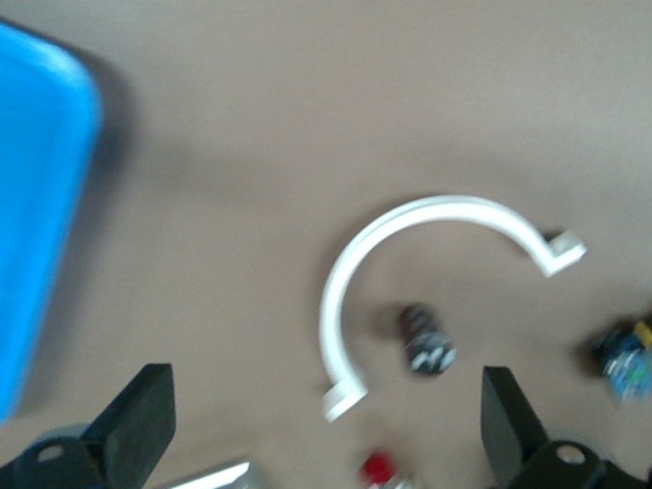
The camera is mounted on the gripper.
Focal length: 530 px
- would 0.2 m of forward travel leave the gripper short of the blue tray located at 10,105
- No
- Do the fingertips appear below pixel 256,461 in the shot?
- No
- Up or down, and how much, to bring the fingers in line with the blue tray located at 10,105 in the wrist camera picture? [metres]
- 0.104 m up
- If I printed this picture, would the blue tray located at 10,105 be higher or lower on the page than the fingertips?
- Higher
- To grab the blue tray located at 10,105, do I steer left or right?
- Left
